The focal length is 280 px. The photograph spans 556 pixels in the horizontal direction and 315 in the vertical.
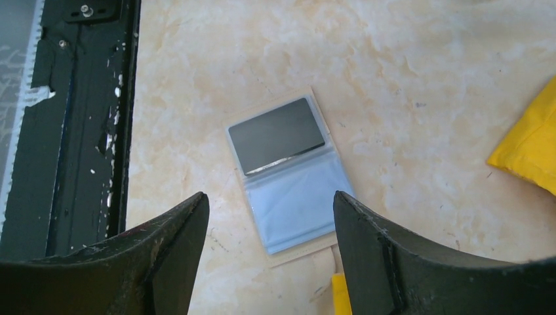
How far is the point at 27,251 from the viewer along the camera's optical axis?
11.35 inches

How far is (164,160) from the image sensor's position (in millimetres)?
302

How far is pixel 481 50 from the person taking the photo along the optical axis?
29.2 cm

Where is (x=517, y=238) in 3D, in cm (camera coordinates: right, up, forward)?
(21.2, -7.0, 24.8)

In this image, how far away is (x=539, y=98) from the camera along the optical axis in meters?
0.258

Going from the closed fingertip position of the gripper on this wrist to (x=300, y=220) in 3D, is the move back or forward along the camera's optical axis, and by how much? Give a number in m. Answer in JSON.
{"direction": "forward", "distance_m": 0.113}

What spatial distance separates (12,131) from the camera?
324mm

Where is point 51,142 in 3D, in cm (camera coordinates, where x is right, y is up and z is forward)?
(-25.5, 1.9, 31.5)

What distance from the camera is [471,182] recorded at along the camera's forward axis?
0.263 metres

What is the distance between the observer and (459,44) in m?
0.296

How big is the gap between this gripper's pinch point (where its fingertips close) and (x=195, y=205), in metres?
0.041

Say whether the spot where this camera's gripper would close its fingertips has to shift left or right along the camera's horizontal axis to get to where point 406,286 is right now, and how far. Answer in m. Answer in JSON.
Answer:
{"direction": "right", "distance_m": 0.036}

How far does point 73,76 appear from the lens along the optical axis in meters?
0.337

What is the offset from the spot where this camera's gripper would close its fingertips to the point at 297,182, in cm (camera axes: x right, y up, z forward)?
(2.2, -0.1, 12.4)

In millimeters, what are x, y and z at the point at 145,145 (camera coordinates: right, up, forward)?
(-146, 15, 309)

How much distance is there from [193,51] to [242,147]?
0.138m

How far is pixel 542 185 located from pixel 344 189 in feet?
0.497

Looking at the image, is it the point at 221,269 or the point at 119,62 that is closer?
the point at 221,269

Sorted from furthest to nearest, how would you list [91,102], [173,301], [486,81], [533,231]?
[91,102] → [486,81] → [533,231] → [173,301]

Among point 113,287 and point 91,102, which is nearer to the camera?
point 113,287

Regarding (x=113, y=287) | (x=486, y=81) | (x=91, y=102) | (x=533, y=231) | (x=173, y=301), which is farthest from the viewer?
(x=91, y=102)

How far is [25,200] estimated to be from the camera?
30.2cm

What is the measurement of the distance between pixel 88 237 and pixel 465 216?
1.210 ft

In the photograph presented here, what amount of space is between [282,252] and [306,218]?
4.0cm

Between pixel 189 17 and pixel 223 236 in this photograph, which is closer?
pixel 223 236

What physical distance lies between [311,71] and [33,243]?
1.121 feet

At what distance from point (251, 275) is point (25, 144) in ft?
0.965
